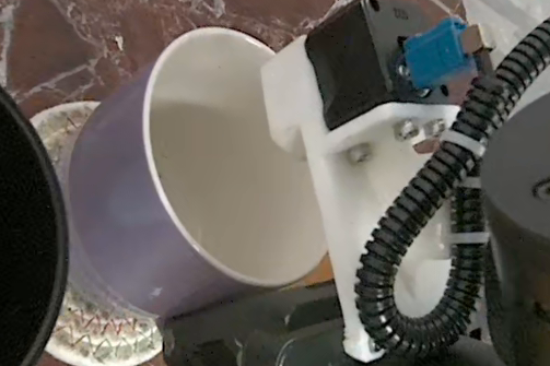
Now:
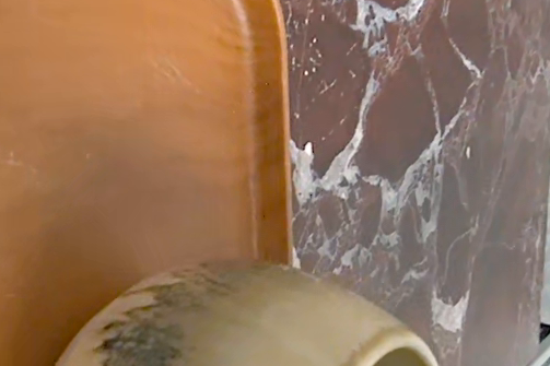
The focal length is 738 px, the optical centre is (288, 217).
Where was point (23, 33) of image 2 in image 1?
out of view
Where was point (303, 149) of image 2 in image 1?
out of view
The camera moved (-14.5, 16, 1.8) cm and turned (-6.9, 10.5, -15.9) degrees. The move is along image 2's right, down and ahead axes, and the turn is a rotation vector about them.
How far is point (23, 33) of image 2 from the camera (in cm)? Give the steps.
In image 1: out of view, so can't triangulate
Depth ≈ 18.2 cm
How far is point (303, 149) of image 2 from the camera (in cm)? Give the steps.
In image 1: out of view, so can't triangulate
Depth ≈ 29.9 cm
